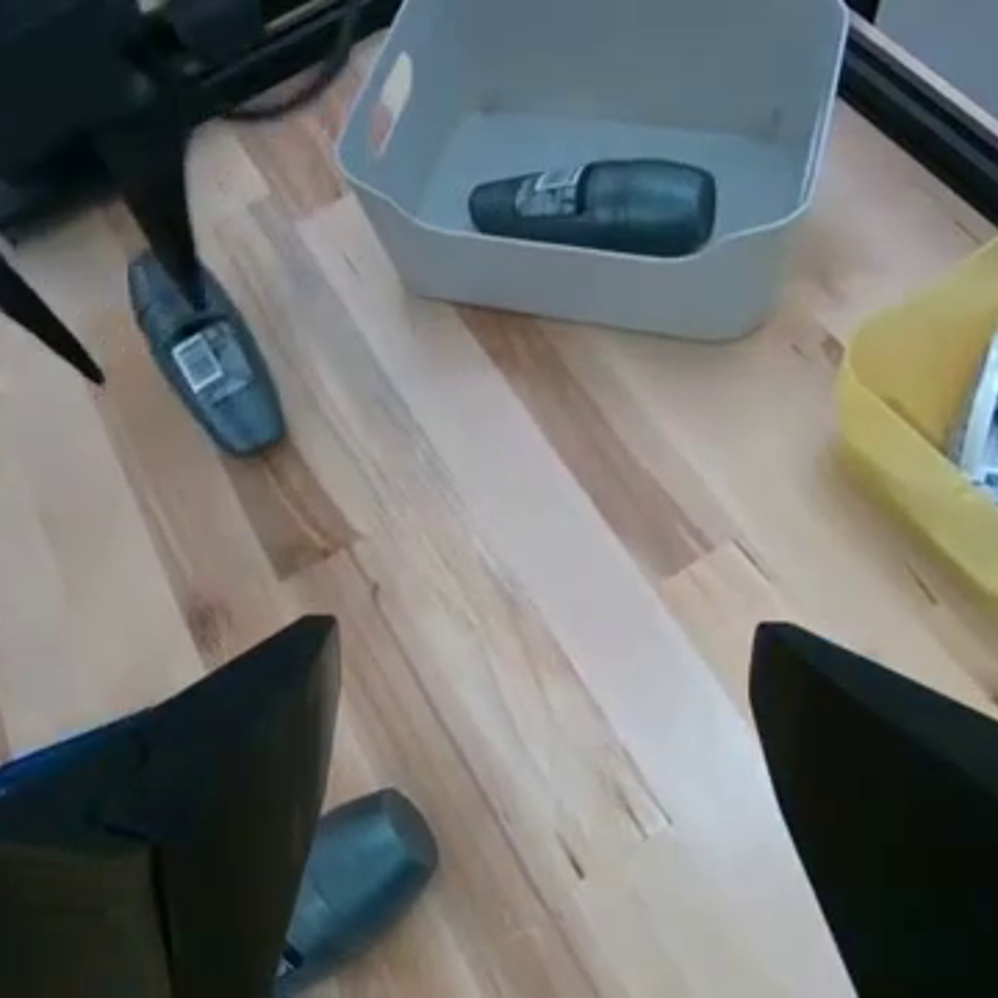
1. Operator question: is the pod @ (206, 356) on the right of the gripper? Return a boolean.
False
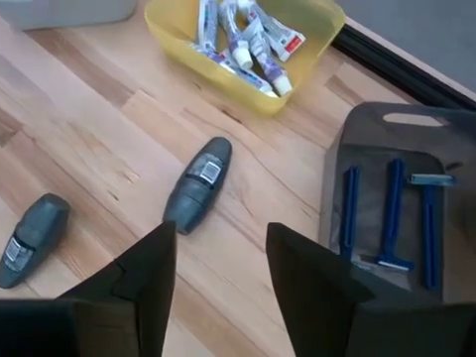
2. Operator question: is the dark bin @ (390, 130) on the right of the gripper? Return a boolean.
True
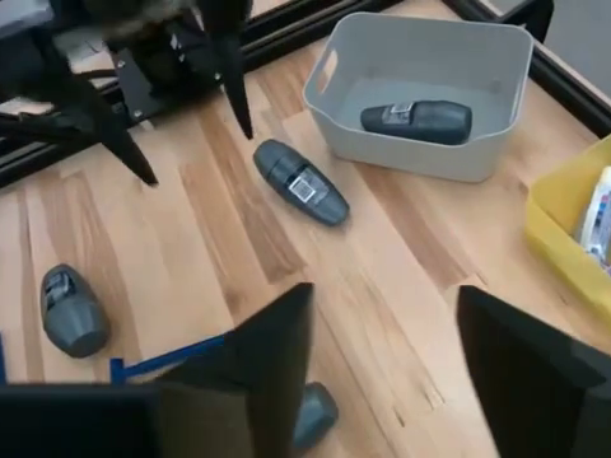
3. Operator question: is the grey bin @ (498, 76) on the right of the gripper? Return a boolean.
True
